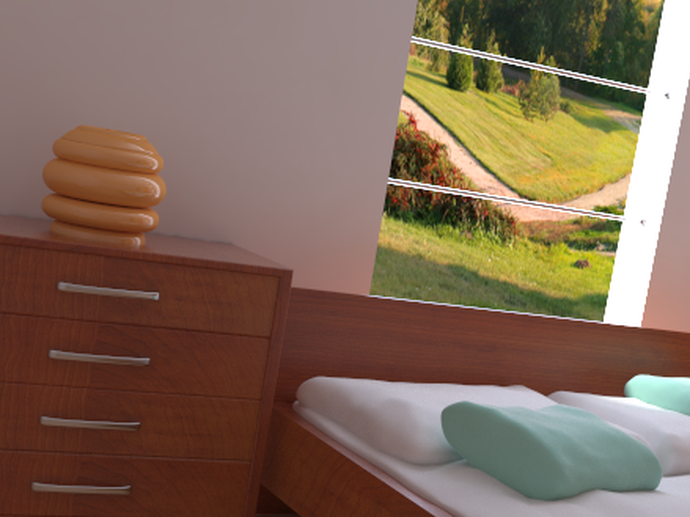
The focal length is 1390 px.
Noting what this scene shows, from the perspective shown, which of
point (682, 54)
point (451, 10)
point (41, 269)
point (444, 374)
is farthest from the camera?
point (451, 10)

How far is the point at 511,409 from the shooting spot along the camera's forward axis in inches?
112

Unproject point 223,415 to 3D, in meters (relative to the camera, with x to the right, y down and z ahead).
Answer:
(-0.27, 0.35, 3.14)

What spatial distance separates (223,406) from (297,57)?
92 cm

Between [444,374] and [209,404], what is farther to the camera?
[444,374]

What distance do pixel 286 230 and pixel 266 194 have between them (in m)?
0.11

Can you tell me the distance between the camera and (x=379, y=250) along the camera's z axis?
236 inches

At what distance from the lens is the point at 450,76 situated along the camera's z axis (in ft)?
19.7

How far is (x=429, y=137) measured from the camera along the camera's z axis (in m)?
6.01

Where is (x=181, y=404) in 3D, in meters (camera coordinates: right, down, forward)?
(-0.36, 0.32, 3.10)

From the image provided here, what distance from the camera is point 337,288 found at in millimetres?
3651

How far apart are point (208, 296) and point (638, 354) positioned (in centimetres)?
130

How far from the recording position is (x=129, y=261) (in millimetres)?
3003

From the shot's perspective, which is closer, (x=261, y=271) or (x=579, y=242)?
(x=261, y=271)

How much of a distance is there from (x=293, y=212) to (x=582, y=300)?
2.98m

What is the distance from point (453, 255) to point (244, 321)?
3073 millimetres

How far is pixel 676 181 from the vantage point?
159 inches

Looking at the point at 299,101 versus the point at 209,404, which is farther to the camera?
the point at 299,101

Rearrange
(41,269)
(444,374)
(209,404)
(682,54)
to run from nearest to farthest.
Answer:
1. (41,269)
2. (209,404)
3. (444,374)
4. (682,54)

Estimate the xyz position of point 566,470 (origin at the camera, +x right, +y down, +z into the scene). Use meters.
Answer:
(0.43, 0.41, 2.64)

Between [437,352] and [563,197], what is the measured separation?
9.34ft

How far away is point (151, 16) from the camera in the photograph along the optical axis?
3363mm

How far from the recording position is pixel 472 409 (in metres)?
2.78
